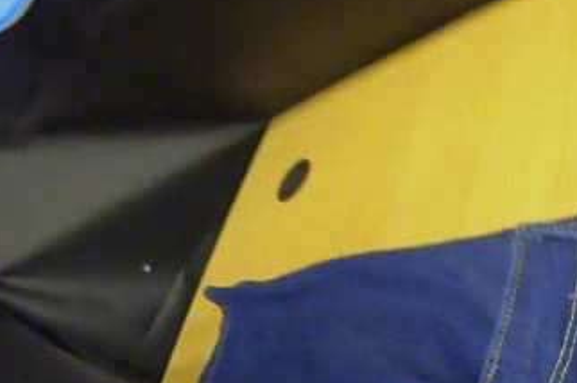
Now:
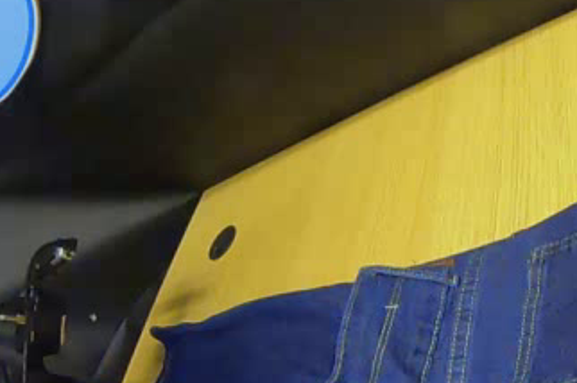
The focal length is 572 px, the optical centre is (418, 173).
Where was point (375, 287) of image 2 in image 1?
[546, 257]
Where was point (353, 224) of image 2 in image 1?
[467, 160]
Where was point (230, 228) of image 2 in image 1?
[303, 163]
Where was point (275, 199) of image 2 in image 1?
[359, 127]
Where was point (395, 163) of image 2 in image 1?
[526, 78]
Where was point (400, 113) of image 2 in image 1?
[526, 15]
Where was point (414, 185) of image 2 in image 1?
[558, 106]
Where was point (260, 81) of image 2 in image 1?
out of view
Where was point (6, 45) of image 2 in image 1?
out of view
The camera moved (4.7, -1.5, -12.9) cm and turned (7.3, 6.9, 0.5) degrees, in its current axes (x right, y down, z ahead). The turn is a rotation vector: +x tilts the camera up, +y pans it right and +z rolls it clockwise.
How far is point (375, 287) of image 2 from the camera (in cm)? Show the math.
In image 1: (546, 257)
Lens distortion: too large to triangulate
Depth by eye: about 33.7 cm
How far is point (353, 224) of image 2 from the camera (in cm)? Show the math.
In image 1: (467, 160)
Lens distortion: too large to triangulate
Depth by eye: about 50.6 cm
